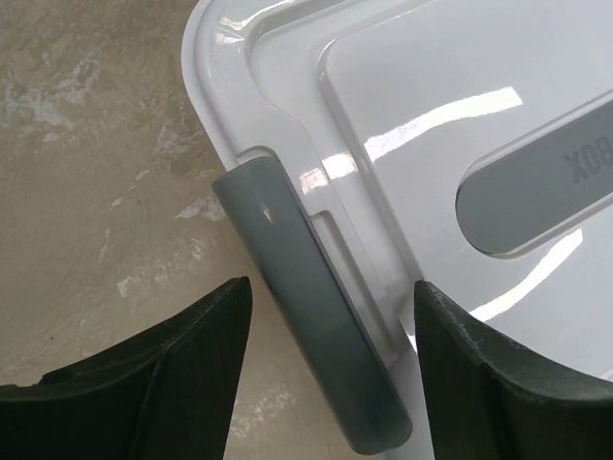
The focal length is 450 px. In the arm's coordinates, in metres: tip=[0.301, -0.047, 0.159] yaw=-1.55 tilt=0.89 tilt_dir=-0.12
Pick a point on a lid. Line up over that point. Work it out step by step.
Lid: at (516, 119)
Where the gripper would land: (331, 287)
Error right in the image ≈ 0.065 m
Error up in the image ≈ 0.060 m
Image right, in the arm's axes = (cos(yaw), sin(yaw)) = (cos(-1.55), sin(-1.55)) = (0.021, -1.000)
Image up, in the arm's axes = (-sin(yaw), cos(yaw)) = (1.000, 0.021)
Move = error right * image right + error up * image up = 0.065 * (0.021, -1.000) + 0.060 * (1.000, 0.021) = (0.061, -0.064) m
New position = tip + move = (0.301, -0.047) + (0.061, -0.064) = (0.362, -0.111) m
Distance to move = sqrt(0.061^2 + (-0.064)^2) = 0.088 m
Lined up already (within 0.02 m)? 0.088 >= 0.02, so no
